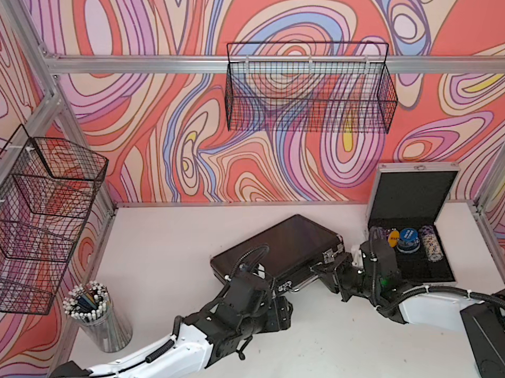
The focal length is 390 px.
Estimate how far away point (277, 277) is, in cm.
91.0
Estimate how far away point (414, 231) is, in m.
1.106
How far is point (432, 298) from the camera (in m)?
0.641
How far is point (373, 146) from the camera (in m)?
1.112
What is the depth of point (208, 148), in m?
1.106
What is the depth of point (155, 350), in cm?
51.6
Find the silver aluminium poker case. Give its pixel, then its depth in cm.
(409, 200), 105.4 cm
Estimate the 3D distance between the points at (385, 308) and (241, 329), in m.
0.269
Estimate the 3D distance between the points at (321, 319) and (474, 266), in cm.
46.8
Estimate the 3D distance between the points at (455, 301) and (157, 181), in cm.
91.7
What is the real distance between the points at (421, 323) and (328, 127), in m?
0.614
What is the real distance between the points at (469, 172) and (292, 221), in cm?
56.7
